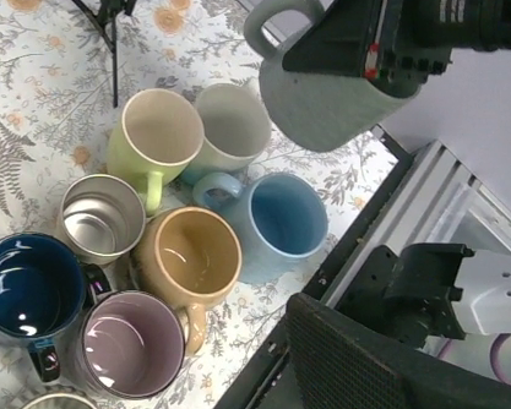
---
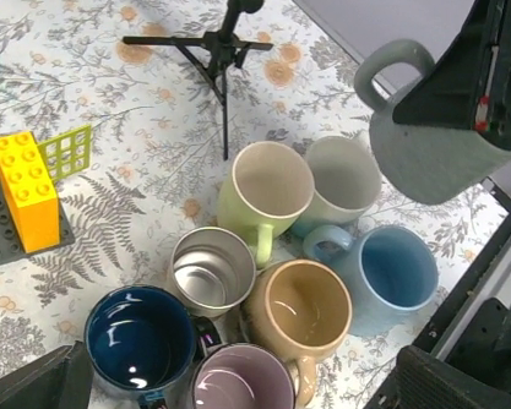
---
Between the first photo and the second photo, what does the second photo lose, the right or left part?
right
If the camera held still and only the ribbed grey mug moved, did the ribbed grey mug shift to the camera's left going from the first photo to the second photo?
no
